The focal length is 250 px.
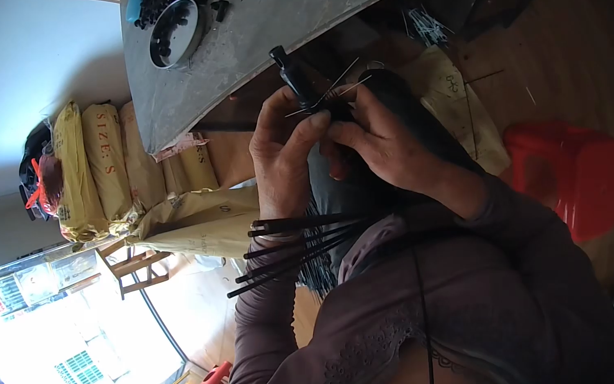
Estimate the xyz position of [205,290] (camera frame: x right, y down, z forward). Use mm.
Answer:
(-821, 826, 1847)

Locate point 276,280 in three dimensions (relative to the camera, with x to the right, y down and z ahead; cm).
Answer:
(-3.5, 10.8, 29.1)

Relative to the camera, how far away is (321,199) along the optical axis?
512mm

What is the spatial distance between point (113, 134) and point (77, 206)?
1.332 feet

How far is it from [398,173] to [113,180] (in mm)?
1143

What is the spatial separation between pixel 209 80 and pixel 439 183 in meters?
0.362

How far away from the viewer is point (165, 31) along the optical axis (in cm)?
37.1

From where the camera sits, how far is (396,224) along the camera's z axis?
1.250 feet

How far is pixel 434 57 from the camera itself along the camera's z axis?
2.811 feet

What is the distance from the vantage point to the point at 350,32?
0.951 m

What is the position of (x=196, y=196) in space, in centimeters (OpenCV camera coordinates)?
(-50.9, 2.5, 108.2)

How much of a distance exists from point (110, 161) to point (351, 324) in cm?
117.7

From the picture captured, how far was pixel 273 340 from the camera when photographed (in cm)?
28.9

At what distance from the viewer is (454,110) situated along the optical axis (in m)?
0.884

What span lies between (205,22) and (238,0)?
0.243ft

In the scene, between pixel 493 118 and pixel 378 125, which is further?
pixel 493 118

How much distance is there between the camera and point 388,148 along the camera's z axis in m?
0.217

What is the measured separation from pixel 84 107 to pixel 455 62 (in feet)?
6.310

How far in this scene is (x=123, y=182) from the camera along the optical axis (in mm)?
927
